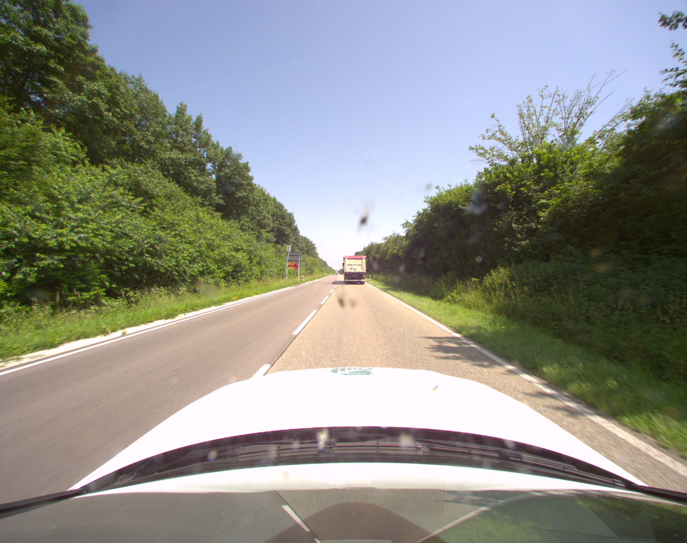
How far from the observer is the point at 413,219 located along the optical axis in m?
27.4

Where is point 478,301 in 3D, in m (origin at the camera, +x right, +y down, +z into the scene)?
(5.17, 1.23, 10.23)

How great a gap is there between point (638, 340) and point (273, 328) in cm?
743

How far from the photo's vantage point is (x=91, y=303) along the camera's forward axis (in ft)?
33.6

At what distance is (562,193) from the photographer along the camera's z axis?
887 centimetres

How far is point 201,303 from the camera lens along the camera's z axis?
36.7 ft

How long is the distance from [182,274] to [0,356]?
425 inches

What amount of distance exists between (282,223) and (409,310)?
5779cm

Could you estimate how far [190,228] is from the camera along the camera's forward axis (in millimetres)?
18139

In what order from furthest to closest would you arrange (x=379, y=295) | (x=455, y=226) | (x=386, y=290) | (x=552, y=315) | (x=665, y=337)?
1. (x=386, y=290)
2. (x=455, y=226)
3. (x=379, y=295)
4. (x=552, y=315)
5. (x=665, y=337)

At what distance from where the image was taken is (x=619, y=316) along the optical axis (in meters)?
5.27

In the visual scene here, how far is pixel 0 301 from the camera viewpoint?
7.70 metres

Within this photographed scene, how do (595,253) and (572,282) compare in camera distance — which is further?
(595,253)

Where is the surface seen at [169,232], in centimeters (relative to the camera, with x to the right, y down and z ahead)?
(-1097, -229, 1575)

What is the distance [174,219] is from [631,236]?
834 inches

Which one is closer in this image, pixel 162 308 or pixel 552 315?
pixel 552 315

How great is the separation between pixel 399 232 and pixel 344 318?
4204 centimetres

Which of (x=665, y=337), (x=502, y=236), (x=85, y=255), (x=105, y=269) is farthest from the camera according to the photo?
(x=502, y=236)

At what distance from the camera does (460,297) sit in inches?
462

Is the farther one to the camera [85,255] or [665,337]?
[85,255]

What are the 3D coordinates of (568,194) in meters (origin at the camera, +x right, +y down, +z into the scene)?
(7.62, -2.57, 8.90)

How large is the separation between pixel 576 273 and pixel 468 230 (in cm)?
905

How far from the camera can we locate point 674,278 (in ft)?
17.8
